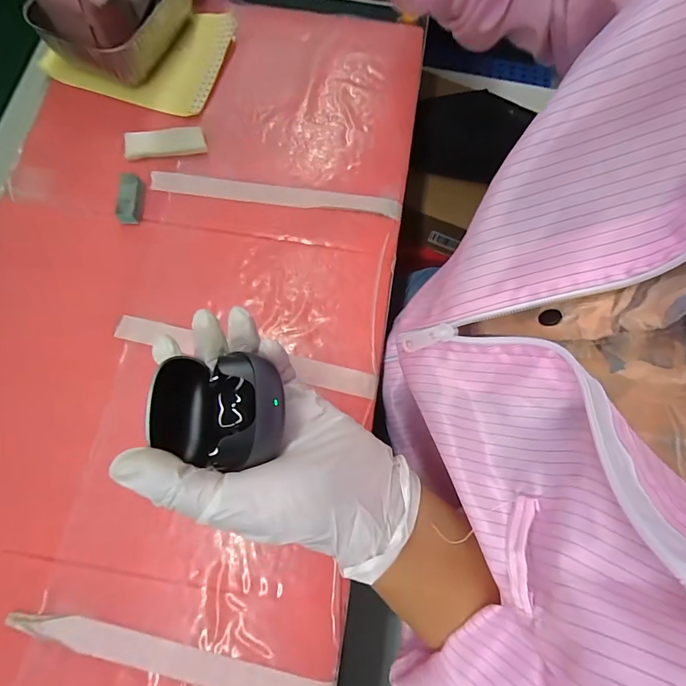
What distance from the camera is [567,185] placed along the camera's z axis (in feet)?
0.613

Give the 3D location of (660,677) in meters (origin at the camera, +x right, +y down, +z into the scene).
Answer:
(0.088, 0.092, 0.109)

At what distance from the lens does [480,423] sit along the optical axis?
203 mm

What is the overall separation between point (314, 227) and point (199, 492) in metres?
0.245

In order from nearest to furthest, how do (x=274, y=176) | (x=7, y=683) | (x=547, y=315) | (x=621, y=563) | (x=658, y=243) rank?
(x=621, y=563) → (x=658, y=243) → (x=547, y=315) → (x=7, y=683) → (x=274, y=176)

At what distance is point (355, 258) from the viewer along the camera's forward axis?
0.340 metres

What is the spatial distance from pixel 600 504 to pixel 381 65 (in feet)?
1.393

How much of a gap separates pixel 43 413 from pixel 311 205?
0.889ft

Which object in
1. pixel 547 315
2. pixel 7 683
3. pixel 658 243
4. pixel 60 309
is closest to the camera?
pixel 658 243

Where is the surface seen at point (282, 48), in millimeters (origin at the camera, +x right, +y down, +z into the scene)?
(-60, -291, 389)

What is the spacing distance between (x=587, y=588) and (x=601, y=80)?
196mm

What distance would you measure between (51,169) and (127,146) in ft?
0.245

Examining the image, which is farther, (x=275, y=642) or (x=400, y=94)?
(x=400, y=94)

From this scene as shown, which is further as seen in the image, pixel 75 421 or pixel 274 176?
pixel 274 176

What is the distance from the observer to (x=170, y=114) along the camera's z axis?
1.207ft

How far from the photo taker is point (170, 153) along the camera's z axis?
0.349 metres

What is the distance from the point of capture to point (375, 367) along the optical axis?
0.317 m

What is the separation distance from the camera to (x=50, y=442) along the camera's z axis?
29.5 centimetres

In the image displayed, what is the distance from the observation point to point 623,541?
140 mm

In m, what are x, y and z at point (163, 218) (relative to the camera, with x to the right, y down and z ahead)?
(-0.156, -0.108, 0.342)

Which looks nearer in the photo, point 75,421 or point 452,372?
point 452,372

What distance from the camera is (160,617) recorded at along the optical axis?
0.862ft

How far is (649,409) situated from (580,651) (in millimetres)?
97
